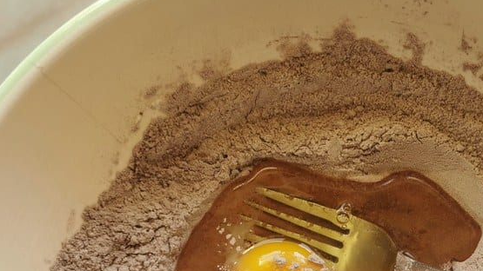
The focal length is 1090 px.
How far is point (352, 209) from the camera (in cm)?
38.5
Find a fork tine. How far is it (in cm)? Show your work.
Location: (300, 222)
Edge pixels: (246, 202), (342, 239)
Apparent size = √((342 - 246)² + (239 - 202)²) = 103 px
True size ≈ 3.6 cm
Distance from the camera = focal length × true size / apparent size = 1090 × 3.6 / 103 = 38.1 cm
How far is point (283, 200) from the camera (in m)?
0.38
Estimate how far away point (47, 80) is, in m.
0.33
